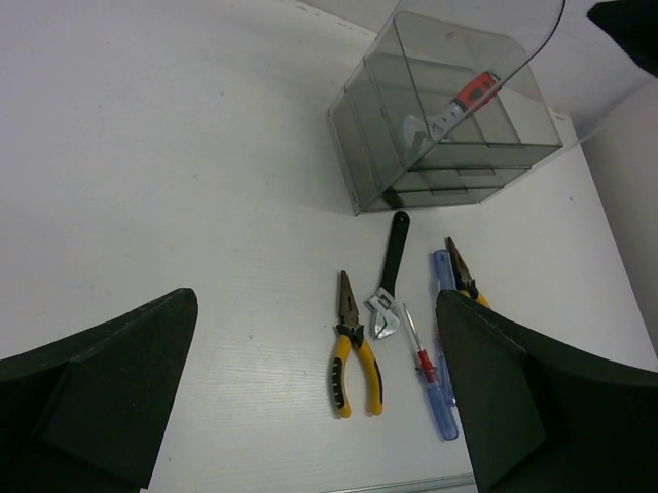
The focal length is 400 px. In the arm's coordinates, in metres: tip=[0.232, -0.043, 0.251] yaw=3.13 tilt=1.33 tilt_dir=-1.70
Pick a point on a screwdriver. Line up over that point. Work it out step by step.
Screwdriver: pixel (444, 418)
Going straight down, the gripper lands at: (201, 377)
Gap right in the picture ≈ 0.272 m
Gap up in the picture ≈ -0.034 m
Picture right, in the arm's axes = (cos(yaw), sin(yaw)) = (cos(3.13), sin(3.13)) = (-1.000, 0.012)
Picture up, in the arm's axes = (-sin(yaw), cos(yaw)) = (-0.012, -1.000)
Move = gap right · picture right + gap up · picture up = 0.272 · (-1.000, 0.012) + (-0.034) · (-0.012, -1.000) = (-0.272, 0.037) m
Target = tip + move = (0.232, -0.043) + (-0.272, 0.037) = (-0.040, -0.006) m
Distance to move = √((-0.272)² + 0.037²) = 0.275 m
Lined up already (within 0.02 m)? 0.275 ≥ 0.02, so no
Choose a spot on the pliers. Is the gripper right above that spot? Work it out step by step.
Pliers: pixel (351, 331)
Going straight down, the gripper lands at: (201, 377)
Gap right in the picture ≈ 0.153 m
Gap up in the picture ≈ 0.057 m
Picture right, in the arm's axes = (cos(yaw), sin(yaw)) = (cos(3.13), sin(3.13)) = (-1.000, 0.012)
Picture up, in the arm's axes = (-sin(yaw), cos(yaw)) = (-0.012, -1.000)
Move = gap right · picture right + gap up · picture up = 0.153 · (-1.000, 0.012) + 0.057 · (-0.012, -1.000) = (-0.154, -0.055) m
Target = tip + move = (0.232, -0.043) + (-0.154, -0.055) = (0.078, -0.098) m
Distance to move = √((-0.154)² + (-0.055)²) = 0.164 m
Lined up (within 0.02 m)? 0.164 ≥ 0.02, so no
